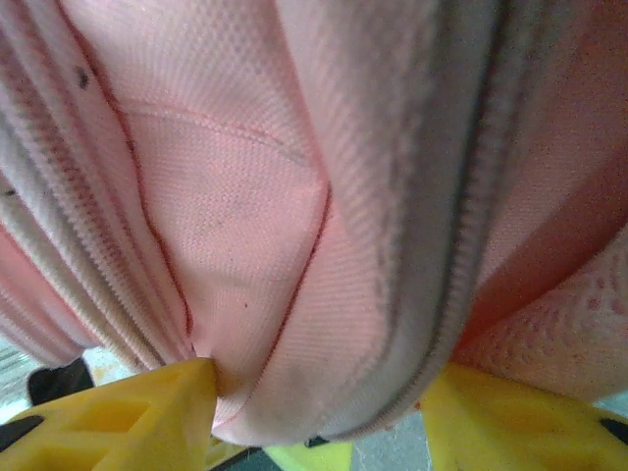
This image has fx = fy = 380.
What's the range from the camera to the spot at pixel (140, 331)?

3.9 inches

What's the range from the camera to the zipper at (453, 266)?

2.4 inches

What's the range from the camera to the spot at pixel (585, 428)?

2.4 inches

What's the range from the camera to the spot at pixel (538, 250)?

2.7 inches

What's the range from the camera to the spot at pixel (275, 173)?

2.7 inches

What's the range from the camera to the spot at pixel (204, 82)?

2.4 inches

